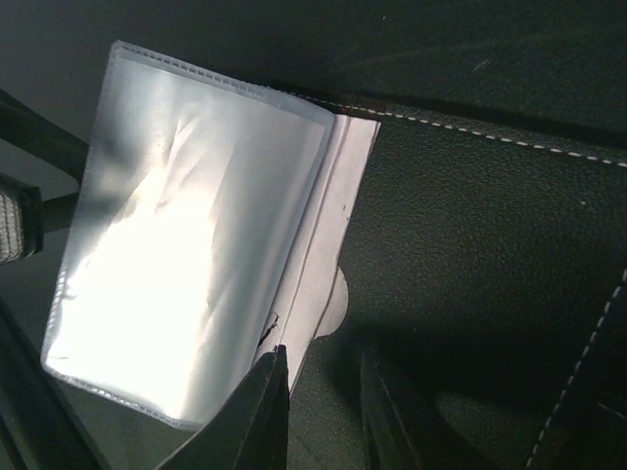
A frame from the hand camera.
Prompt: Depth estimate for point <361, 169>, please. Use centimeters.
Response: about 10.6 cm

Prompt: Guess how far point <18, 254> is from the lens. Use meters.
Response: about 0.088 m

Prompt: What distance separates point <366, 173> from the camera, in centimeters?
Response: about 10.5 cm

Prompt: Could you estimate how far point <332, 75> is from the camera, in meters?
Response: about 0.114 m

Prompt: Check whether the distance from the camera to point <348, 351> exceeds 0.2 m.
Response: no

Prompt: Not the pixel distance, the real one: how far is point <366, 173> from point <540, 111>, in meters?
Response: about 0.041 m

